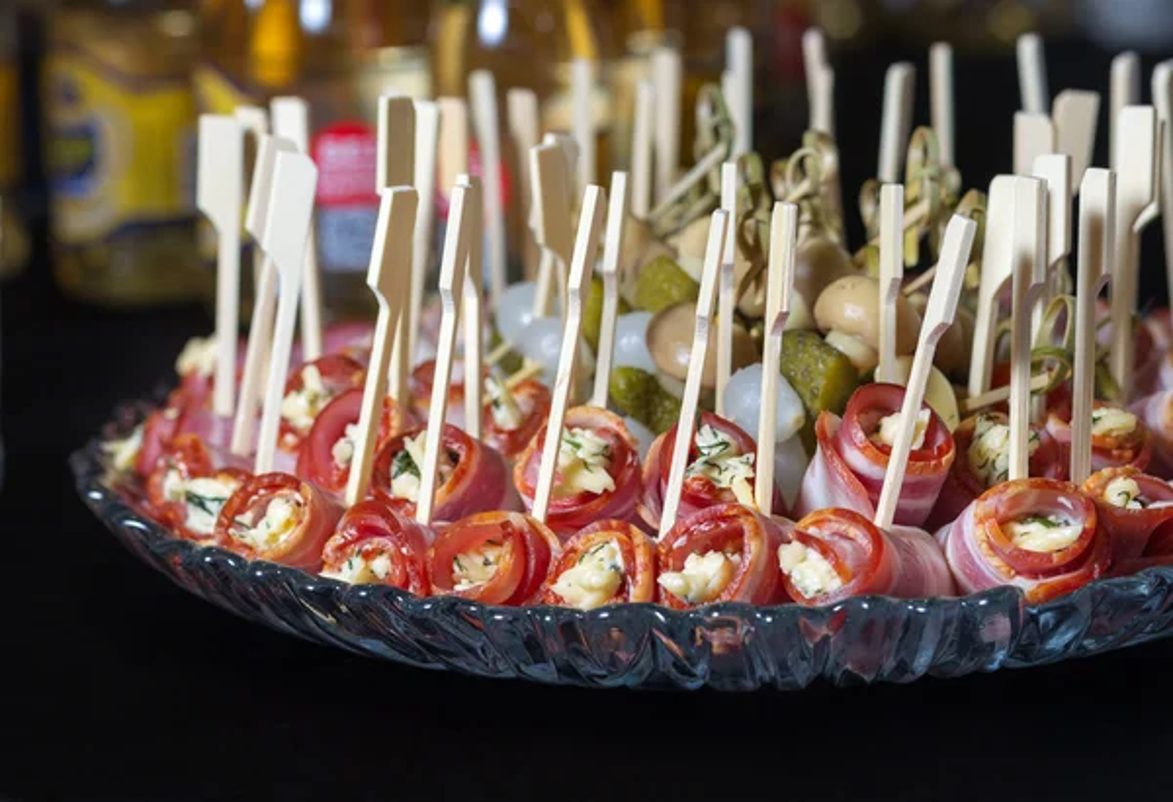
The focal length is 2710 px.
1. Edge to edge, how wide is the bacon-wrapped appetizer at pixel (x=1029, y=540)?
3.1 cm
